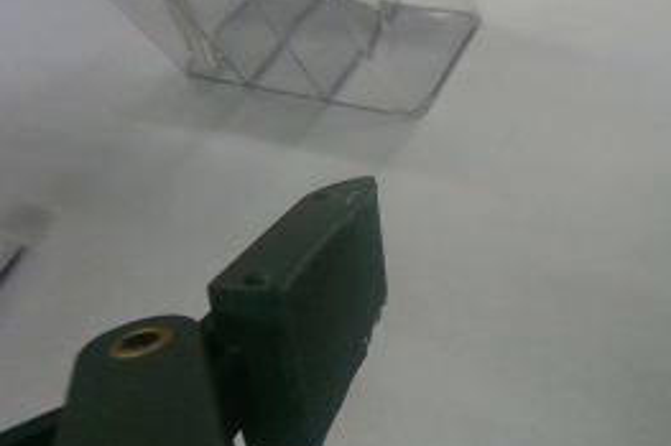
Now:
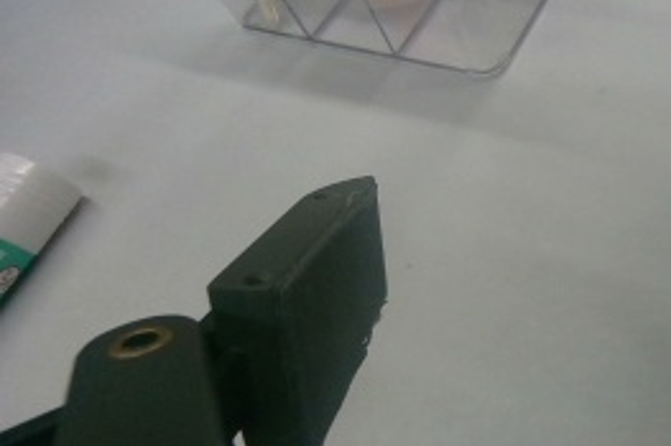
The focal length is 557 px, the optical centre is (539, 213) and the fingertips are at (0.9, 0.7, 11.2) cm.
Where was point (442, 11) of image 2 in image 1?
[369, 56]
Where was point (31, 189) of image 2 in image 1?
out of view
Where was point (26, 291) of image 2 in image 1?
out of view
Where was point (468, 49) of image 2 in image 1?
[393, 91]
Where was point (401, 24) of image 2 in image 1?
[331, 69]
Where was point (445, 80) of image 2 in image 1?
[371, 121]
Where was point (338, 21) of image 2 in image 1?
[273, 68]
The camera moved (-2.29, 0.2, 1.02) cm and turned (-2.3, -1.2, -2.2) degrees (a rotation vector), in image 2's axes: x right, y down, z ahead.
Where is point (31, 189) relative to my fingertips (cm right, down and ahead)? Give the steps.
In image 1: out of view, so can't triangulate
Depth by eye: about 17.9 cm
Right of the camera: about -16.5 cm
Down from the camera: about -0.8 cm
Offset = (right, down, depth) - fingertips = (-16.5, -0.8, 17.9) - (0.9, 0.7, 11.2) = (-17.4, -1.5, 6.7) cm
If I closed now, would that point be between the fingertips? no
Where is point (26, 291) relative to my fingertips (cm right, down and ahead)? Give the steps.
In image 1: out of view, so can't triangulate
Depth by eye: about 17.9 cm
Right of the camera: about -16.7 cm
Down from the camera: about 2.5 cm
Offset = (right, down, depth) - fingertips = (-16.7, 2.5, 17.9) - (0.9, 0.7, 11.2) = (-17.6, 1.8, 6.7) cm
If I closed now, would that point be between the fingertips? no
